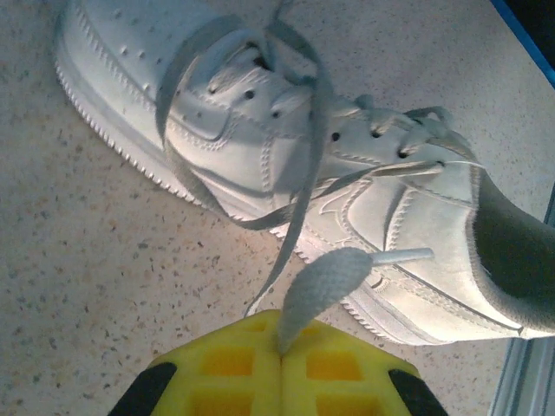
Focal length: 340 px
Prompt: Which is more close to camera, pixel (475, 311) or pixel (376, 66)?
Response: pixel (475, 311)

Prompt: How much distance separates the camera from the shoe @ (286, 147) in millimeters?
Response: 137

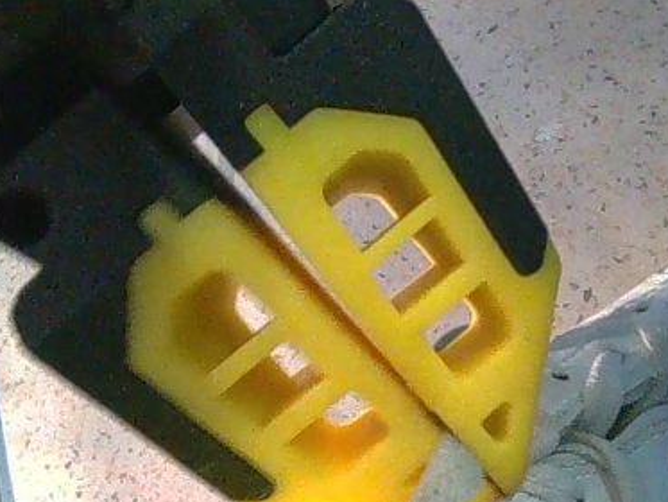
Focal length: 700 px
Prompt: Which is more close to camera, pixel (269, 244) or pixel (0, 386)?
Response: pixel (269, 244)

Prompt: How much distance separates the camera from pixel (301, 92) in millimeters?
Response: 79

